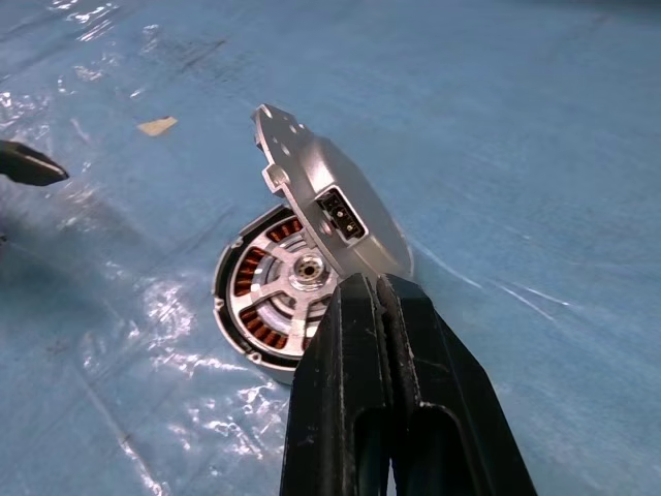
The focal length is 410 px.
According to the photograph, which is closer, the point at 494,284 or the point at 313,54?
the point at 494,284

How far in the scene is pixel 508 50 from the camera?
1.081 ft

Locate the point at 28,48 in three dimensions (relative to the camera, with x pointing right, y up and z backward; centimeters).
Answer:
(-35.3, 24.0, -48.1)

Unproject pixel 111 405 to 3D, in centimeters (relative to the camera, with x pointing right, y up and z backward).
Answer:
(-11.3, -8.2, -21.4)

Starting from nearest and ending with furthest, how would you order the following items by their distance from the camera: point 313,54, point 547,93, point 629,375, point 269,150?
point 269,150 < point 629,375 < point 547,93 < point 313,54

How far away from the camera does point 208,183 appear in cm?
30.0

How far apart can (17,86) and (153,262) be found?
1.070 ft

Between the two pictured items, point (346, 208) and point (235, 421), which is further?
point (235, 421)

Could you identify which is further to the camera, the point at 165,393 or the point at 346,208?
the point at 165,393

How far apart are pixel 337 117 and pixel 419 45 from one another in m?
0.111

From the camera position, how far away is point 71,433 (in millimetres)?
209

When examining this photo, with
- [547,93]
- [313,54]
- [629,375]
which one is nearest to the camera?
[629,375]

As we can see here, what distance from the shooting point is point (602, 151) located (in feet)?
0.829

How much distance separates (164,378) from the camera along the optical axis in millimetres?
218

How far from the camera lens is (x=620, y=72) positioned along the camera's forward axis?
291 mm

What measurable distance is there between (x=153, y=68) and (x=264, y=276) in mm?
325

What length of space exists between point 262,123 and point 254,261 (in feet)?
0.257

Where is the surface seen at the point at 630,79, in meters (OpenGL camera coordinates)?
(0.214, 0.120, -0.286)

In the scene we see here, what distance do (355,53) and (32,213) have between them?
29.8cm

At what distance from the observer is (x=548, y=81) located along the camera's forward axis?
0.299 m

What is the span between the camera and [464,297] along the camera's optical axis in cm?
21.4

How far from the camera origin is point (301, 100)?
13.30 inches

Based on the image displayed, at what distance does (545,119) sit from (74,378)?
1.101ft
